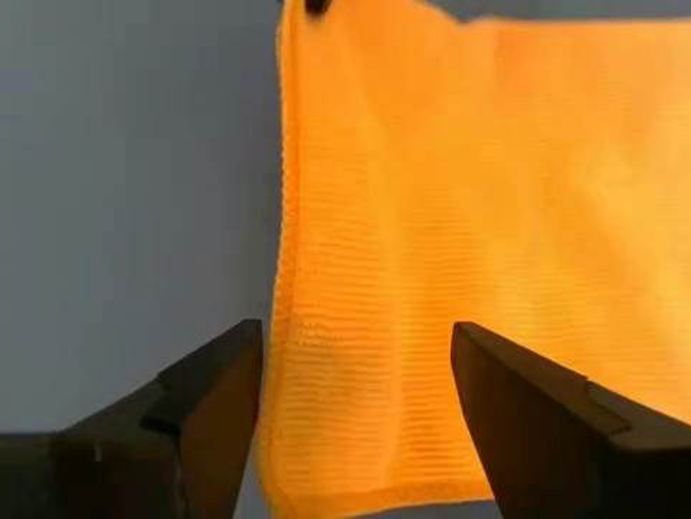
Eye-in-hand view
> What distance separates the spot at pixel (269, 78) from the camera?
191 mm
> What depth does the camera see the spot at pixel (595, 291) at?
172 mm
> Which is at less depth: the spot at pixel (683, 240) or the spot at pixel (544, 460)?
the spot at pixel (544, 460)
> What is the Euclidean distance between the spot at pixel (544, 460) and the spot at pixel (500, 120)?
136 mm
> How far from the camera would you say the spot at pixel (19, 133) is?
184 mm
